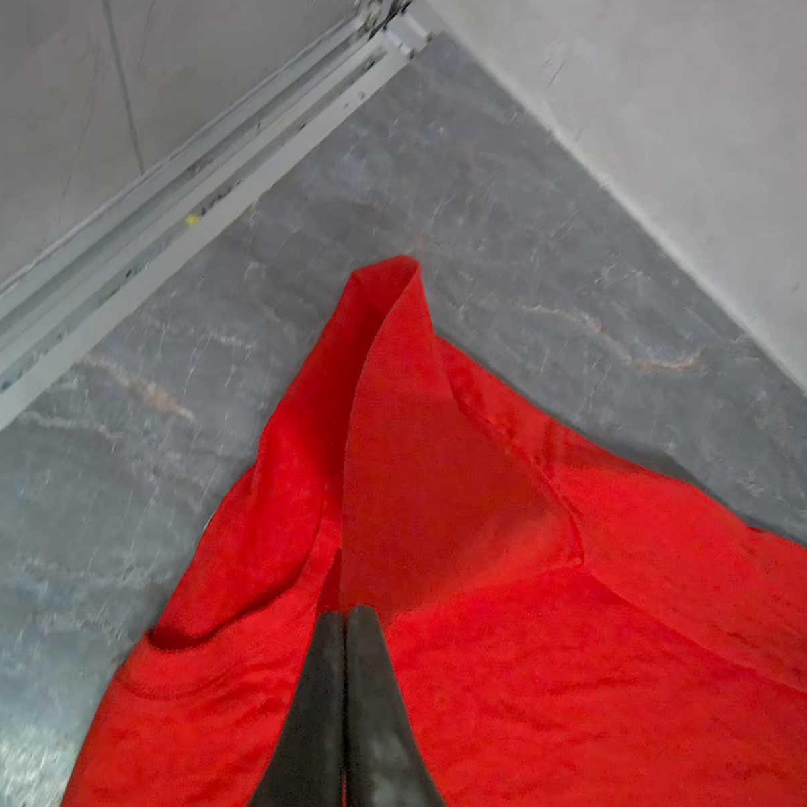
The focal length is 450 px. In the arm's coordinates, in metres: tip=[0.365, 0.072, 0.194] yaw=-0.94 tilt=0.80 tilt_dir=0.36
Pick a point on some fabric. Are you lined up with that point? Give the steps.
Fabric: pixel (541, 664)
Going straight down, the gripper lands at: (260, 578)
Error right in the image ~ 0.184 m
Error up in the image ~ -0.055 m
Image right, in the arm's axes = (cos(yaw), sin(yaw)) = (cos(-0.94), sin(-0.94)) = (0.590, -0.808)
Image up, in the arm's axes = (-sin(yaw), cos(yaw)) = (0.808, 0.590)
Move = error right * image right + error up * image up = 0.184 * (0.590, -0.808) + (-0.055) * (0.808, 0.590) = (0.064, -0.181) m
Target = tip + move = (0.365, 0.072) + (0.064, -0.181) = (0.429, -0.109) m
Length of the move = sqrt(0.064**2 + (-0.181)**2) = 0.192 m
Lined up (within 0.02 m)? 0.192 >= 0.02, so no
